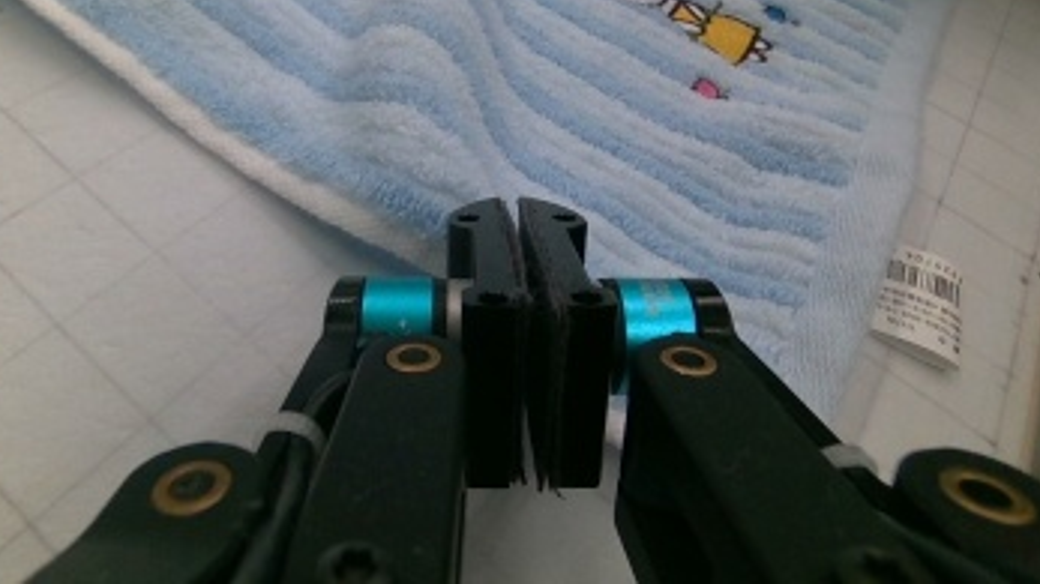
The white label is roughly 2 centimeters across.
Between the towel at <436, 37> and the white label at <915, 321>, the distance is 12 centimeters.
